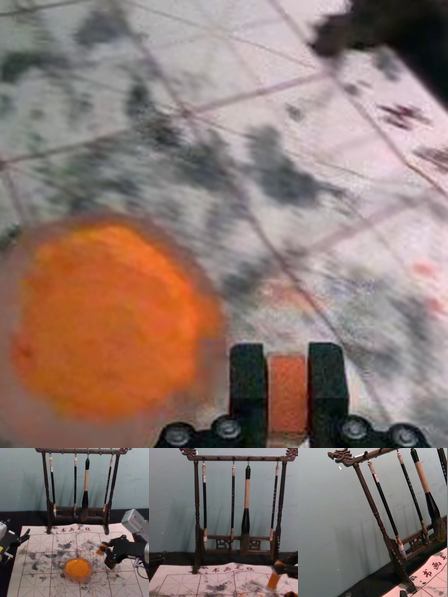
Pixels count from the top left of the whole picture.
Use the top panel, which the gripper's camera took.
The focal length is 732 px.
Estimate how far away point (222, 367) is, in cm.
29.9
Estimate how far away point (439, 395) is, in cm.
31.1
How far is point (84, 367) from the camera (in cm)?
27.2
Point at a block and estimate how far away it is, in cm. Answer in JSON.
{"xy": [288, 399], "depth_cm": 15.0}
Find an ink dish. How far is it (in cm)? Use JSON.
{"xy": [104, 326], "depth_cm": 28.5}
